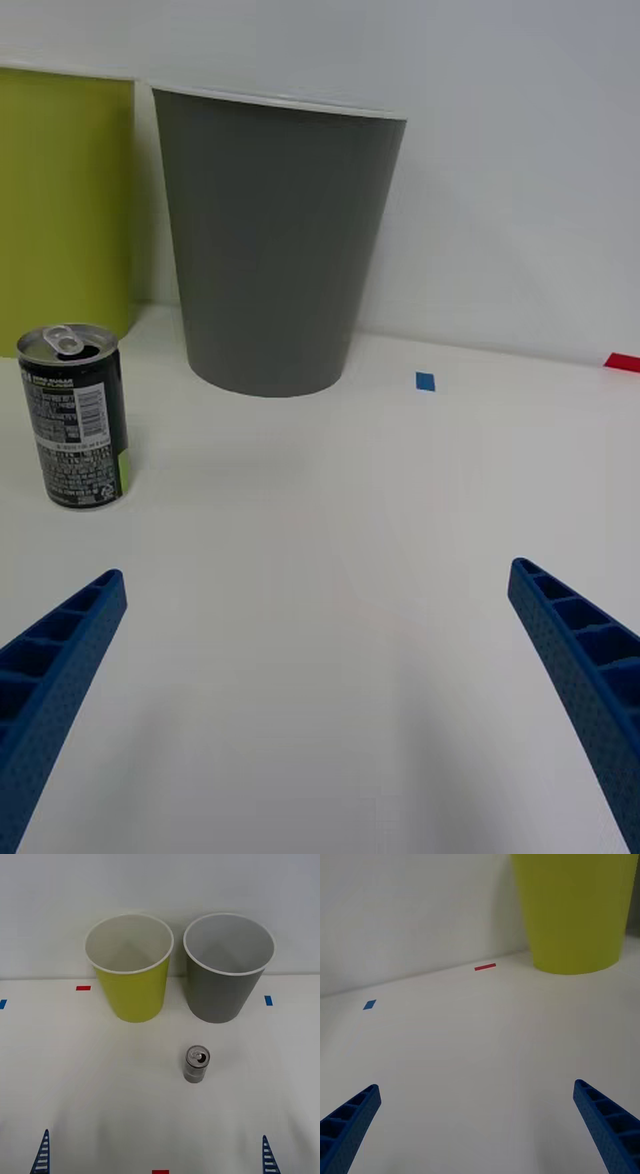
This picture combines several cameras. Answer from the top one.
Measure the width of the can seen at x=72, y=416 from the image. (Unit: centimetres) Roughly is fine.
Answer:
5
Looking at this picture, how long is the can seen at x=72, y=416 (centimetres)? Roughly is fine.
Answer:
11
